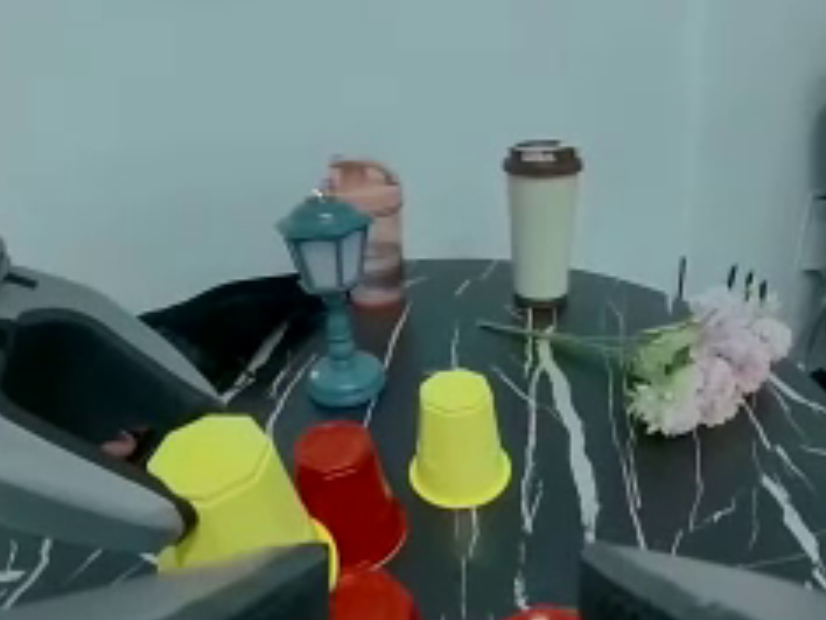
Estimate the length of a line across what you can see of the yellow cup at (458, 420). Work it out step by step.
Real span ≈ 9.9 cm
Edge pixels: (458, 369), (458, 509)
Apparent span = 509 - 369 = 140 px
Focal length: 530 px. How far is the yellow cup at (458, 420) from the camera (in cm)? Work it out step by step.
Distance = focal length · real span / apparent span = 530 · 9.9 / 140 = 37.5 cm
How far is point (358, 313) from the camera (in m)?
0.65
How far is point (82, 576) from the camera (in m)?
0.29
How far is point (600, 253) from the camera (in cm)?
103.5
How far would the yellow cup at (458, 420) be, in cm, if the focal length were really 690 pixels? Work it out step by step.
Distance = focal length · real span / apparent span = 690 · 9.9 / 140 = 48.8 cm
